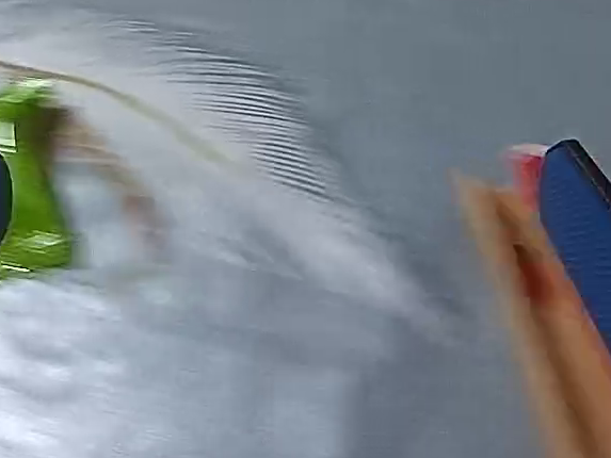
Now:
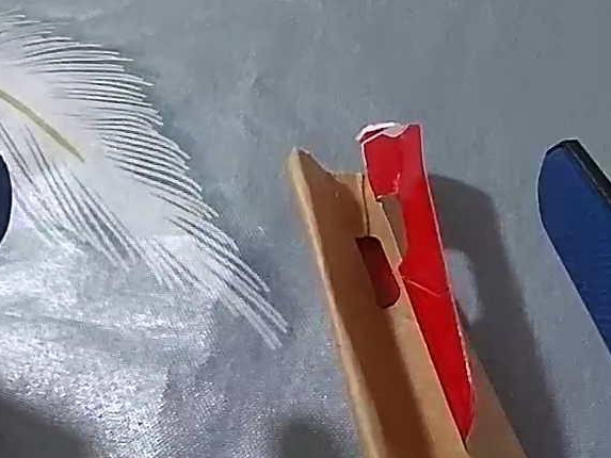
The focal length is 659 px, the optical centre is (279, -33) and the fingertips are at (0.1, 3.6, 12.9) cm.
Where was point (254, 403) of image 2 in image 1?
[431, 394]
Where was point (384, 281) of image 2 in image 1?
[542, 285]
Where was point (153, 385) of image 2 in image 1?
[328, 381]
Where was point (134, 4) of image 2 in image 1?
[262, 18]
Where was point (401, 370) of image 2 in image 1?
[566, 358]
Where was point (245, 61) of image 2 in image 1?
[383, 80]
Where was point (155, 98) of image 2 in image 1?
[301, 114]
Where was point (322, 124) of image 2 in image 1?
[466, 143]
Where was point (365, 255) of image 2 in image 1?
[522, 261]
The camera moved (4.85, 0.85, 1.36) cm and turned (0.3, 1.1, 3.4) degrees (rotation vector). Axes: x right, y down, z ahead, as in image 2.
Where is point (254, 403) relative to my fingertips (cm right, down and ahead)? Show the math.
Match in image 1: (431, 394)
Lens distortion: too large to triangulate
Depth by eye ≈ 12.6 cm
Right of the camera ≈ -0.6 cm
Down from the camera ≈ 9.9 cm
From the fingertips = (right, down, depth) − fingertips = (-0.6, 9.9, 12.6) − (0.1, 3.6, 12.9) = (-0.7, 6.3, -0.3) cm
Between the fingers? no
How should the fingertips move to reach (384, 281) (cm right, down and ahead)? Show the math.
Match in image 1: (542, 285)
Lens distortion: too large to triangulate
Depth by eye ≈ 14.1 cm
Right of the camera ≈ 2.5 cm
Down from the camera ≈ 7.4 cm
From the fingertips = (right, down, depth) − fingertips = (2.5, 7.4, 14.1) − (0.1, 3.6, 12.9) = (2.4, 3.8, 1.2) cm
Between the fingers? no
